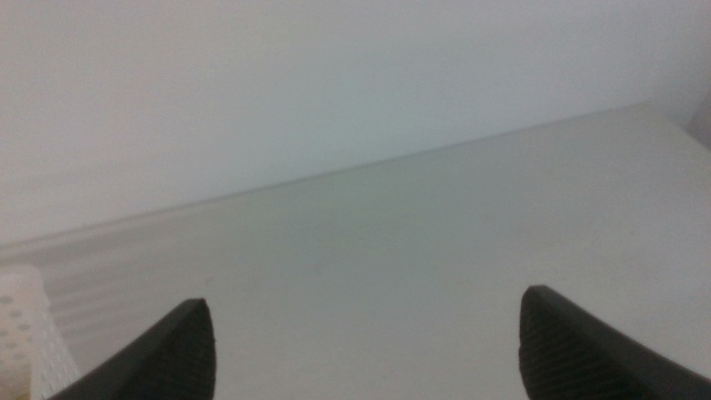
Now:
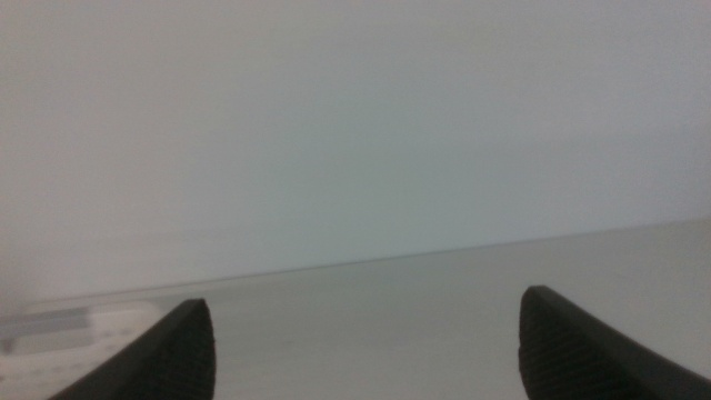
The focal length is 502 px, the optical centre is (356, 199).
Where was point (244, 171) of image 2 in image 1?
[134, 99]
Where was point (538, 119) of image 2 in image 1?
[463, 17]
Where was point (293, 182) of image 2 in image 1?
[195, 108]
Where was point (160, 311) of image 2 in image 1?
[62, 264]
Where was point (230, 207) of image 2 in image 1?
[124, 141]
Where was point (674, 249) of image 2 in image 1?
[600, 145]
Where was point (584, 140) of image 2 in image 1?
[512, 37]
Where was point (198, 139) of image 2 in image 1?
[68, 64]
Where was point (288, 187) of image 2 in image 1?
[190, 113]
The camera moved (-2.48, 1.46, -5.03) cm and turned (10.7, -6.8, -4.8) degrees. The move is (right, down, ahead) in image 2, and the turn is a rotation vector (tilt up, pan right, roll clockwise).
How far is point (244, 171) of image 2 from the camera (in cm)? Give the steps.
Same point in image 1: (134, 99)
Lens distortion: small
Corrected for the turn = (134, 99) rotated by (-10.7, 6.8, 4.8) degrees = (211, 182)
Disparity in x = 211 − 244 = -33 px
Pixels from centre = 211 − 356 = -145 px
Depth = (focal length × move right − pixels from centre × move ahead) / disparity = (502 × (-2.48) − (-145) × (-5.03)) / (-33) = (-1244.96 − 729.35) / (-33) = -1974.31 / (-33) = 59.8 cm
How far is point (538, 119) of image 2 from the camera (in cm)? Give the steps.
Same point in image 1: (463, 17)
Lens distortion: small
Corrected for the turn = (463, 17) rotated by (-10.7, 6.8, 4.8) degrees = (532, 125)
Disparity in x = 532 − 538 = -6 px, too small to triangulate
Depth ≈ 64.8 cm
